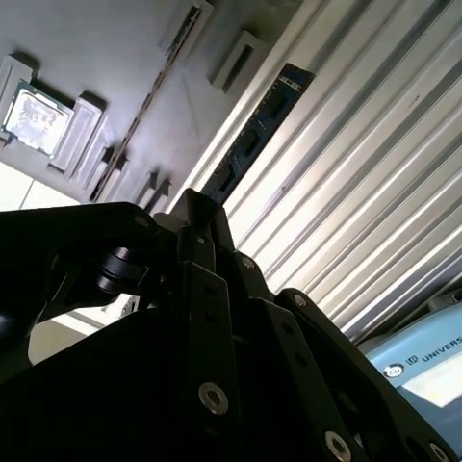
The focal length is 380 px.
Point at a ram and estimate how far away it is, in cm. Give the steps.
Location: (259, 125)
Endpoints: (212, 199), (300, 69)
Size in the image = sqrt((300 - 212)^2 + (199 - 69)^2) = 157 px
Physical size ≈ 5.7 cm
Distance from the camera = focal length * physical size / size in the image = 380 * 5.7 / 157 = 13.8 cm
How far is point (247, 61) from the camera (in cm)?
21.9
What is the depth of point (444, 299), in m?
0.314
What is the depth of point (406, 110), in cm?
25.7
